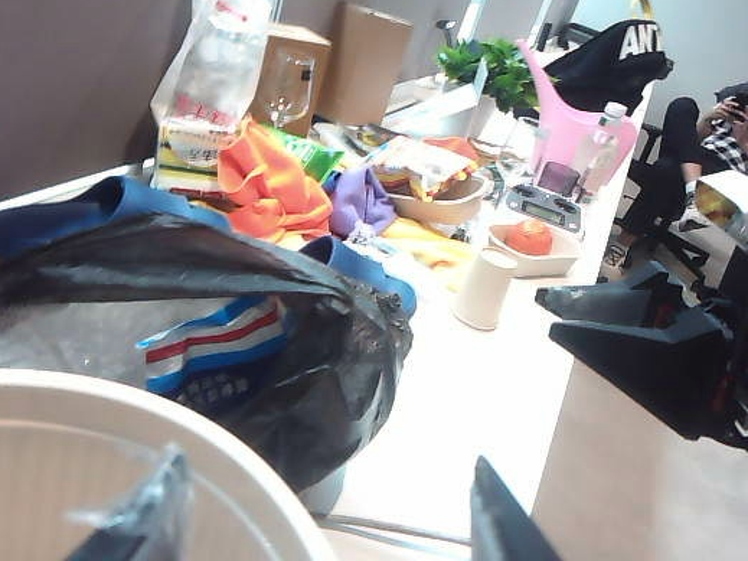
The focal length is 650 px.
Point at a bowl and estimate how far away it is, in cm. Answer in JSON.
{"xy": [454, 206], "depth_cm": 101.6}
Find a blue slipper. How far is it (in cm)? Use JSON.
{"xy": [9, 232], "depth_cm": 74.9}
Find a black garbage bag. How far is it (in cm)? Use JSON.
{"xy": [69, 305], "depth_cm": 40.7}
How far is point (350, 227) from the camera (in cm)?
99.5
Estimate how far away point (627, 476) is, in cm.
193.4
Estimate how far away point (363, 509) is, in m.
0.58
